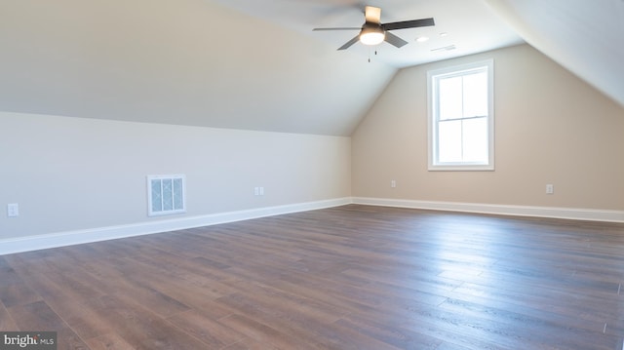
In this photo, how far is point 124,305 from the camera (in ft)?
6.74

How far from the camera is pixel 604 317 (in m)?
1.78

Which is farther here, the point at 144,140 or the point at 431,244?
the point at 144,140

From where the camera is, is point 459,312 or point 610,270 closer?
point 459,312

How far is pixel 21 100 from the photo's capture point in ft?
11.1

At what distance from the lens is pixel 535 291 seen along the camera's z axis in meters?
2.17

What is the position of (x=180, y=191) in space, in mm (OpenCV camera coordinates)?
(-1719, 217, 4648)

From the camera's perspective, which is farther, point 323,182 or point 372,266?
point 323,182

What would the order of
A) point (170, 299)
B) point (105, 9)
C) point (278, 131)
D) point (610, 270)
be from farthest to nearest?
point (278, 131)
point (105, 9)
point (610, 270)
point (170, 299)

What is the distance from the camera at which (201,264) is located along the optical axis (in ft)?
9.55

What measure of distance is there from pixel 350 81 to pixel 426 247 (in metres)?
3.28

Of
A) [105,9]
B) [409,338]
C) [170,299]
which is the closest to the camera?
[409,338]

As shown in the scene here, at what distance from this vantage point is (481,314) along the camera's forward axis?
185 centimetres

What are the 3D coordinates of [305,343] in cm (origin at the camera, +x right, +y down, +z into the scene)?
(-3, 75, 158)

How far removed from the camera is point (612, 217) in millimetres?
4566

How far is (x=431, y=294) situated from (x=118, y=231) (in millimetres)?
3521

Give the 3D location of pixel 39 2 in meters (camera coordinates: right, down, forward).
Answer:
(-2.13, -1.35, 2.77)

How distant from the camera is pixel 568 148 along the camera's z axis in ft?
15.9

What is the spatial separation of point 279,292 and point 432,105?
4.82 meters

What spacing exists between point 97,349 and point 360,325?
3.94 feet

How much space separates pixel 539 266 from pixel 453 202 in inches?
128

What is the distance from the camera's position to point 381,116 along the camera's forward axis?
21.9ft

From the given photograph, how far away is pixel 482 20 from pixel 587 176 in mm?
2552
